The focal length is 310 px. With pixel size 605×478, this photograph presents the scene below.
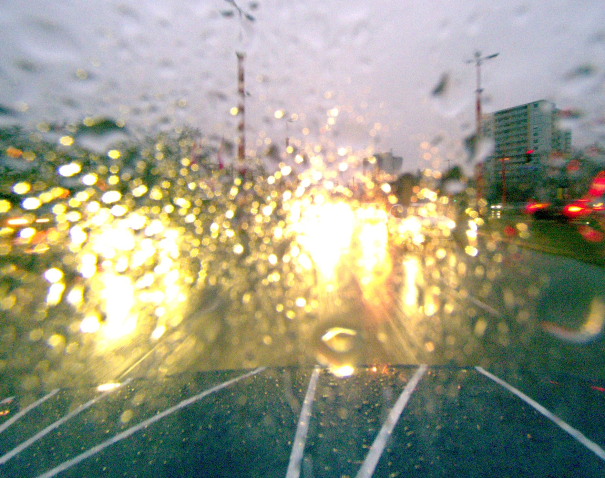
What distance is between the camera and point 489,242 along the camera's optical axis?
37.8ft

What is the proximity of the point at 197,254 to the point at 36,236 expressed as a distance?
1273 centimetres

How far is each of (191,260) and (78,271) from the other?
284 cm

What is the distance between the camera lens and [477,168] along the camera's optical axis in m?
24.4

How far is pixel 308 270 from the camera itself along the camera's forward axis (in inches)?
314

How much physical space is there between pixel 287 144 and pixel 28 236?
1094 inches

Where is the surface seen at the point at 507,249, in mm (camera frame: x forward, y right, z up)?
(9935, 6705, -337)

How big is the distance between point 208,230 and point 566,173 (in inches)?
3224

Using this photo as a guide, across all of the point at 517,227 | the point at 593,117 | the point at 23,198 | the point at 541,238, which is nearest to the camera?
the point at 541,238

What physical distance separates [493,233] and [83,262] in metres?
15.6

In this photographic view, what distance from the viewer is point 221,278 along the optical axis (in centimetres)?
766

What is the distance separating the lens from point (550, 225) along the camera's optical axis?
17.1 metres

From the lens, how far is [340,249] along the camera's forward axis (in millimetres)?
11404

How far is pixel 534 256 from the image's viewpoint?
8.61 meters

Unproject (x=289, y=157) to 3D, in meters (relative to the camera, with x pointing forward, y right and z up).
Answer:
(39.55, -1.47, 10.49)

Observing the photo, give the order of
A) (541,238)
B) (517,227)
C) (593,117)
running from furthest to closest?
1. (593,117)
2. (517,227)
3. (541,238)

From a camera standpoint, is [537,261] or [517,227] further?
[517,227]

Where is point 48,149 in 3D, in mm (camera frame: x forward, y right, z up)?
(45693, -36031, 12955)

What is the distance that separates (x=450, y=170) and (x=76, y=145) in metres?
75.8

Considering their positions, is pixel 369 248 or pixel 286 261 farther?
pixel 369 248

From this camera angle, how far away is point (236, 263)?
946 cm

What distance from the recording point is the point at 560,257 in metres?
7.83

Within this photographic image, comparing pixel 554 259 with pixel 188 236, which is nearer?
pixel 554 259
